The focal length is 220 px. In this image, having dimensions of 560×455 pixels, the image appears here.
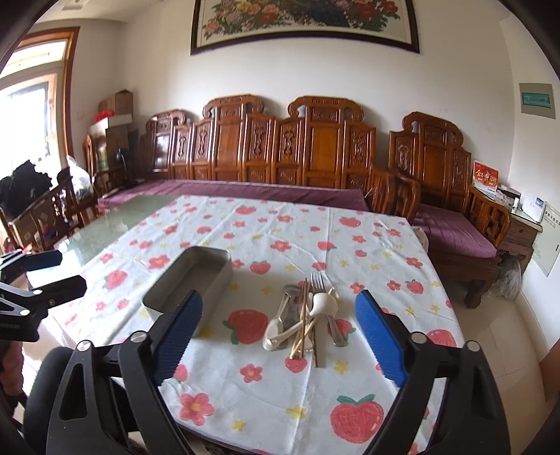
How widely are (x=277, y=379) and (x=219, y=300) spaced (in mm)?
203

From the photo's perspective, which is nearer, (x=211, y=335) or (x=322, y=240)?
(x=211, y=335)

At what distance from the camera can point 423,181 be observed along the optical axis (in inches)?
47.82

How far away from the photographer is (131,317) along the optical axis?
1.145 feet

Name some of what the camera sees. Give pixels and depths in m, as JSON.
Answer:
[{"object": "empty rectangular metal tin", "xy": [210, 252], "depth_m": 0.491}]

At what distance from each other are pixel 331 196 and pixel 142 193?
1.369m

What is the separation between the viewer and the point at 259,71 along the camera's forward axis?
4.137ft

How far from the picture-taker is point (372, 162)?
123.9 cm

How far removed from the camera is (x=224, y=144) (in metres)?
1.512

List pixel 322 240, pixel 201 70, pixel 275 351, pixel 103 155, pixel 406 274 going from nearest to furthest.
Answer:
pixel 275 351 → pixel 406 274 → pixel 322 240 → pixel 201 70 → pixel 103 155

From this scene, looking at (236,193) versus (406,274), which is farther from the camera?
(236,193)

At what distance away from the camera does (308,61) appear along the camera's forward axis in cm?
115.0

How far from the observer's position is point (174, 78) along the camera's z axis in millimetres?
1393

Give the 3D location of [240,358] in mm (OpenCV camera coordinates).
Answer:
(-62, 198, 304)

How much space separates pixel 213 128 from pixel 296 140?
67.1 cm

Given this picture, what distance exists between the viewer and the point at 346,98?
1.215 meters

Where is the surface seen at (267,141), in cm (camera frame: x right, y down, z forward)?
(-8.0, -67.5, 143.1)

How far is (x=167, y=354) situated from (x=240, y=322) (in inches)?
12.69
